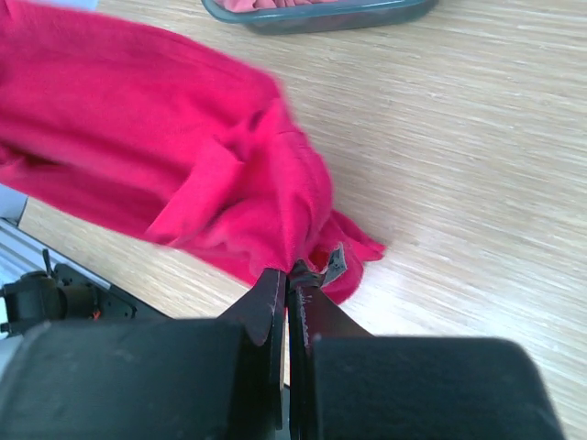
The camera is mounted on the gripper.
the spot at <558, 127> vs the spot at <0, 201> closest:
the spot at <558, 127>
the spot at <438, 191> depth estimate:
45.4 centimeters
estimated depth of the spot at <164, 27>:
63.0 centimeters
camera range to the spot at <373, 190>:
48.2 centimeters
